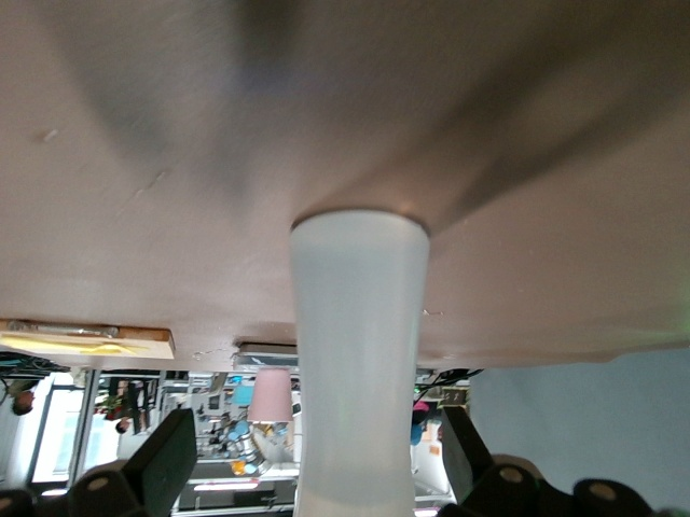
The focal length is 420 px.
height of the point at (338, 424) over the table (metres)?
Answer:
0.087 m
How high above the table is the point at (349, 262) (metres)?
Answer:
0.023 m
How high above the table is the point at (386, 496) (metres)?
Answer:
0.113 m
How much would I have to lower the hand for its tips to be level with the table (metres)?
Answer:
0.083 m
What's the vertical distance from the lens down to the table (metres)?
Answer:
0.075 m
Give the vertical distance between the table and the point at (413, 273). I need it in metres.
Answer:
0.025 m
